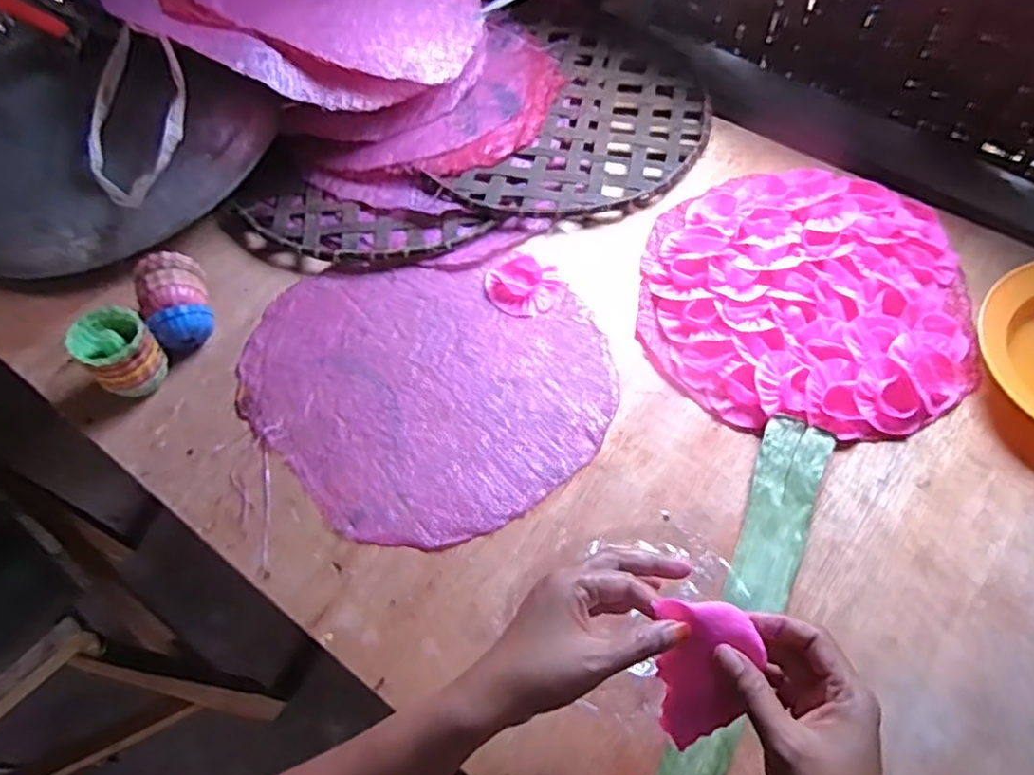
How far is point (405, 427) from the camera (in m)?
0.646
